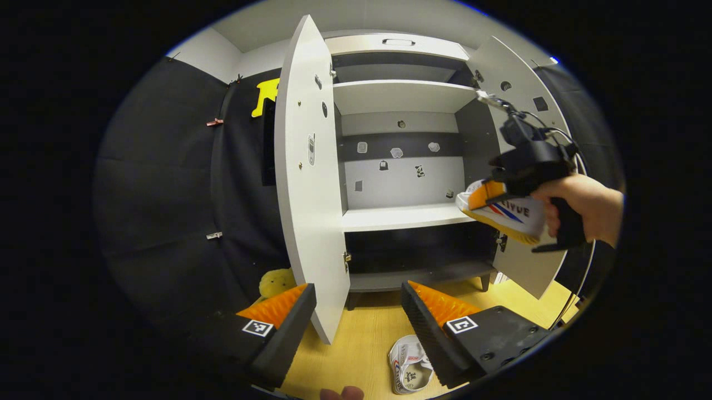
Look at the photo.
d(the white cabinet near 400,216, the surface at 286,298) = 0.413m
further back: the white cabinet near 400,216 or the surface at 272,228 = the surface at 272,228
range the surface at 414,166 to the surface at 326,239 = 0.518m
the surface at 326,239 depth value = 0.297m
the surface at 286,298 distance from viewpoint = 0.114m
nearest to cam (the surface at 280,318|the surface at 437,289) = the surface at 280,318
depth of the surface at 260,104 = 0.777m
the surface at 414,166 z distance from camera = 0.665m
